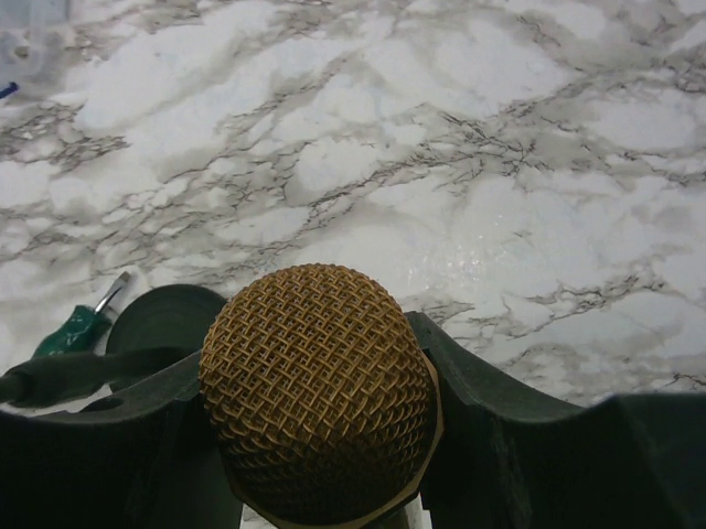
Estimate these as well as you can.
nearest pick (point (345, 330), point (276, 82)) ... point (345, 330)
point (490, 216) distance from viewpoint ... 33.2 centimeters
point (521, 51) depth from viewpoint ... 34.5 centimeters
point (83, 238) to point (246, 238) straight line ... 13.7 centimeters
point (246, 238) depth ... 34.2 centimeters
